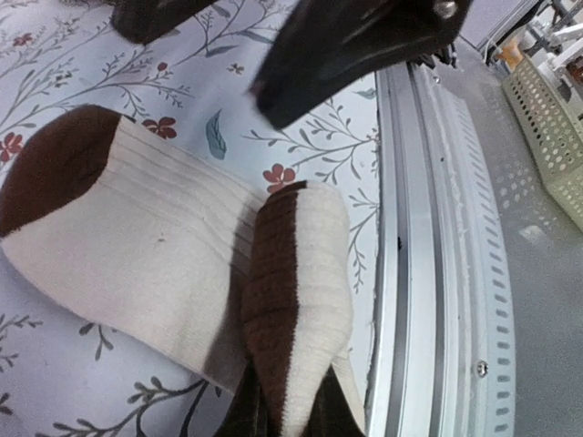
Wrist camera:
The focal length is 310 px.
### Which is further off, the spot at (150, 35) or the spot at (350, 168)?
the spot at (350, 168)

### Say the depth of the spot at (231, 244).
11.3 cm

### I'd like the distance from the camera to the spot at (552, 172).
30.7 cm

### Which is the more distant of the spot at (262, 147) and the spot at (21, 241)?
the spot at (262, 147)

